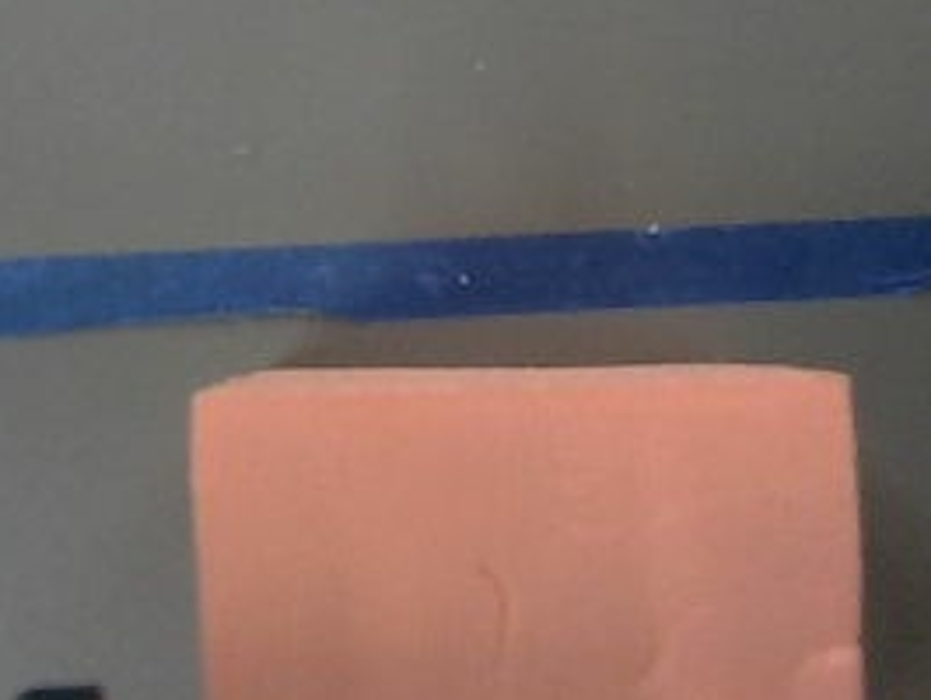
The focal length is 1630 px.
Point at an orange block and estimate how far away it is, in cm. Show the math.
Position in the image: (530, 617)
Opposite edges: (206, 672), (857, 665)
Span in the image = sqrt((857 - 206)**2 + (672 - 665)**2) = 651 px
Physical span ~ 5.6 cm
Depth = focal length * physical span / span in the image = 1630 * 5.6 / 651 = 14.0 cm
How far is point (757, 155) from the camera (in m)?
0.204
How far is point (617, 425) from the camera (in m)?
0.142
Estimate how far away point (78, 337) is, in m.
0.201
